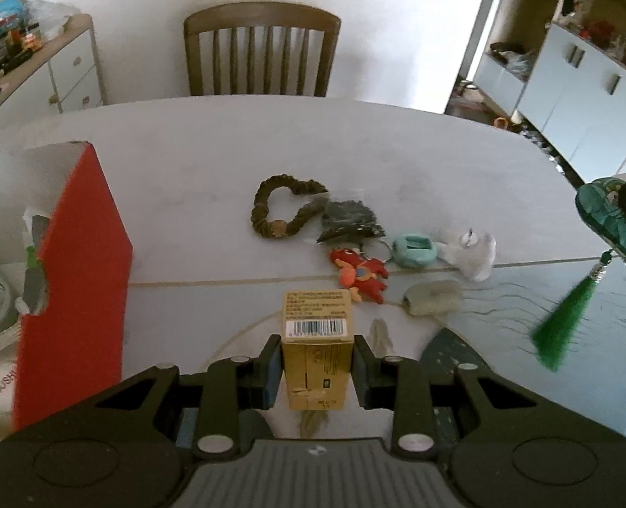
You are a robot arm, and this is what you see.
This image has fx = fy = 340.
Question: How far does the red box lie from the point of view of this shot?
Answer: about 15.2 cm

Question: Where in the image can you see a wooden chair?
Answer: (262, 17)

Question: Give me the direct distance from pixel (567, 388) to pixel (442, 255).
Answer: about 17.0 cm

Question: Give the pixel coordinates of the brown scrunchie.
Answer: (281, 211)

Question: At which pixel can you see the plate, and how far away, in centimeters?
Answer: plate not visible

